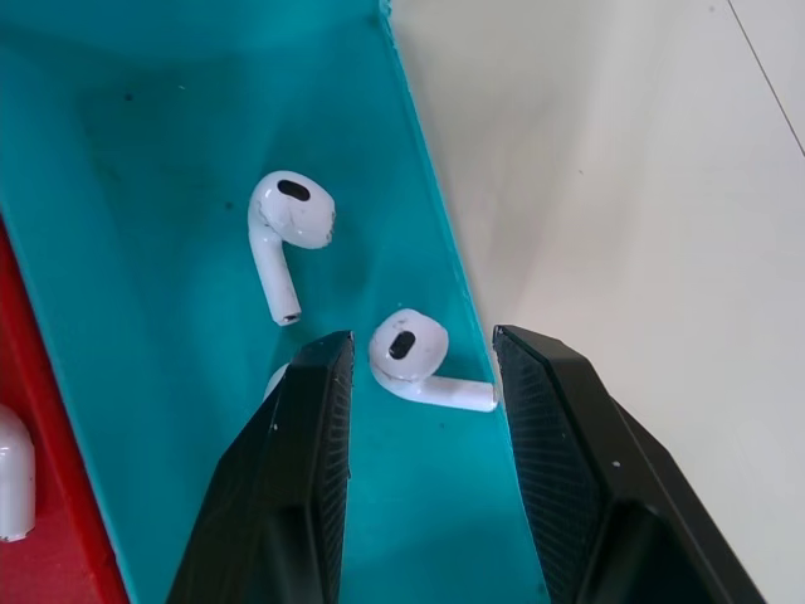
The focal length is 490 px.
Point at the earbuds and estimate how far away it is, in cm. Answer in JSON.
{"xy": [405, 347], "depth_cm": 12.2}
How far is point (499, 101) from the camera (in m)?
0.147
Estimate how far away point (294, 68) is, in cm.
14.0
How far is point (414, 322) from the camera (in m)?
0.124
